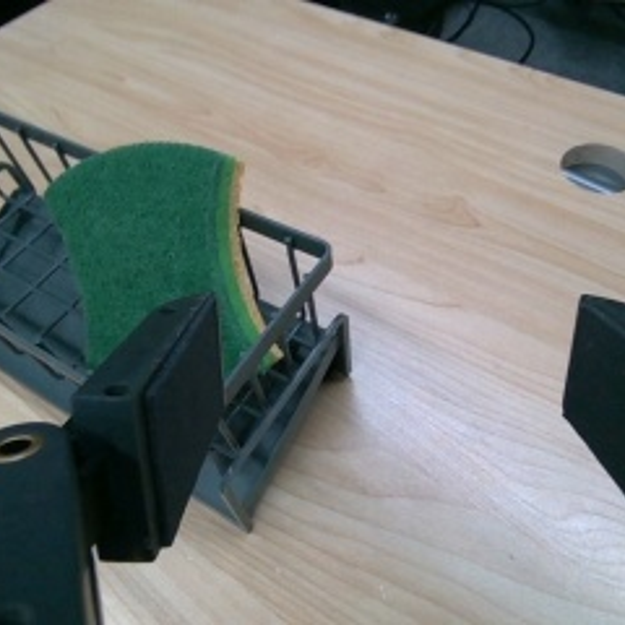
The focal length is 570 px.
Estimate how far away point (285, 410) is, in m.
0.256
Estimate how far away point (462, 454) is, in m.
0.271
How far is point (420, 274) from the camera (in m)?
0.335
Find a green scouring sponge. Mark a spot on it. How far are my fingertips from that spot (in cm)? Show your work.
Where the fingertips would meet: pixel (392, 345), depth: about 11.2 cm
Green scouring sponge: pixel (144, 201), depth: about 21.0 cm
Forward = object depth - fingertip depth = 21.0 - 11.2 = 9.8 cm
Right of the fingertips: about -8.4 cm
Down from the fingertips: about -4.7 cm
Distance = sqrt(forward^2 + right^2 + down^2) = sqrt(9.8^2 + (-8.4)^2 + (-4.7)^2) = 13.7 cm
